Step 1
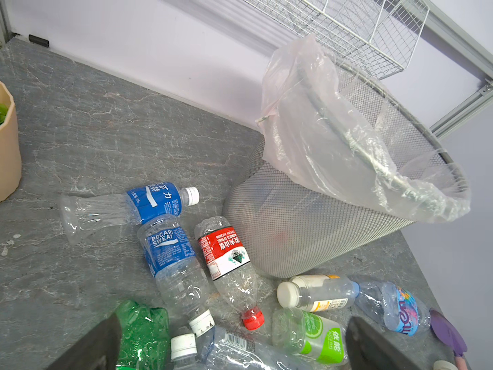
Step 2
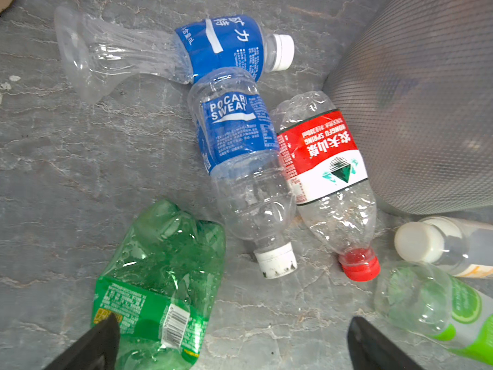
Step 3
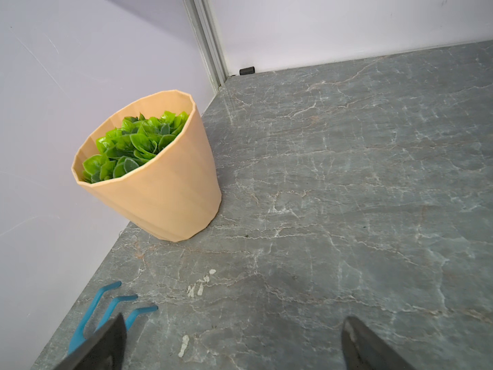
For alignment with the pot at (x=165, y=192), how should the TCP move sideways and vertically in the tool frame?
54 millimetres left / 1 millimetre up.
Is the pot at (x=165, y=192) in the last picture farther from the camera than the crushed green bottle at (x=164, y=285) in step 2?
Yes.
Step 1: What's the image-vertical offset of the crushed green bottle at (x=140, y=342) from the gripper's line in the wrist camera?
175 millimetres down.
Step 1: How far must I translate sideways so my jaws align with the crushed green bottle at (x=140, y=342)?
101 millimetres left.
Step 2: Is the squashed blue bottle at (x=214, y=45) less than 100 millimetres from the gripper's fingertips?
No.
